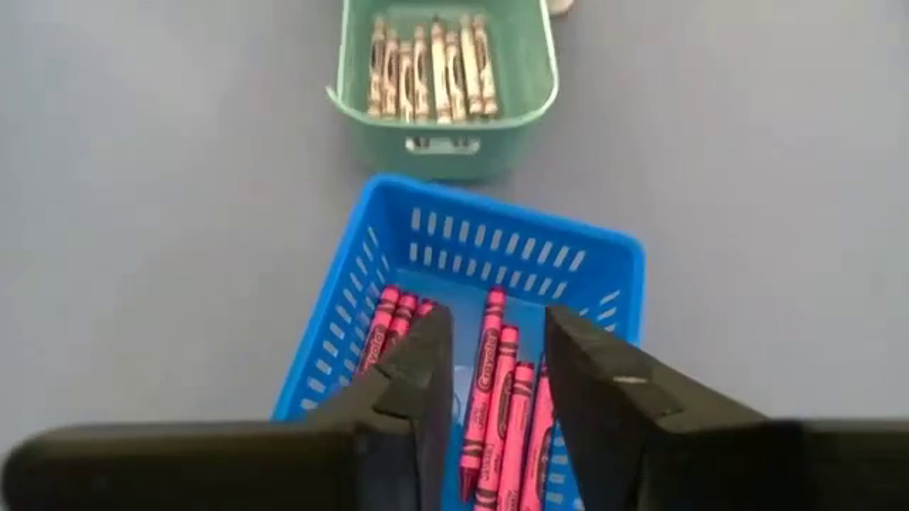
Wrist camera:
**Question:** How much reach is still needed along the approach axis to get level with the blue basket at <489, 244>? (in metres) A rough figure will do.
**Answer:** 0.09 m

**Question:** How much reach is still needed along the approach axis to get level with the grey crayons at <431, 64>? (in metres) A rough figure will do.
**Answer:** 0.20 m

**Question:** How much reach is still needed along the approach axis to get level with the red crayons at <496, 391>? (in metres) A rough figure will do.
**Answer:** 0.07 m

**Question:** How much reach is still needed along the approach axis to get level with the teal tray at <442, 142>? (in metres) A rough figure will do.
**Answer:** 0.12 m

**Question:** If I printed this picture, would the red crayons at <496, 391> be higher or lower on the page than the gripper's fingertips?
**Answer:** lower

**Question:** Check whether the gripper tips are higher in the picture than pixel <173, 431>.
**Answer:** yes

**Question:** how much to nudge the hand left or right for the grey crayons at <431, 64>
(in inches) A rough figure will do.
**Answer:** 1 in to the left

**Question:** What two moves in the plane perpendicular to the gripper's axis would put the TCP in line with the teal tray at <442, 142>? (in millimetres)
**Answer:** 15 mm to the left, 29 mm up

